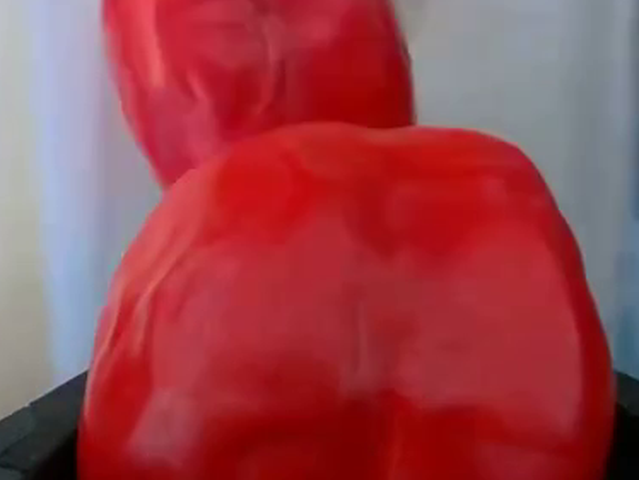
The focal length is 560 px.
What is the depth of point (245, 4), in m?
0.104
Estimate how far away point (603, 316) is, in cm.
19.8
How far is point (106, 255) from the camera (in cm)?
19.9
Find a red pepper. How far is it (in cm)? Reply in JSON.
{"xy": [347, 409], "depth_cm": 6.1}
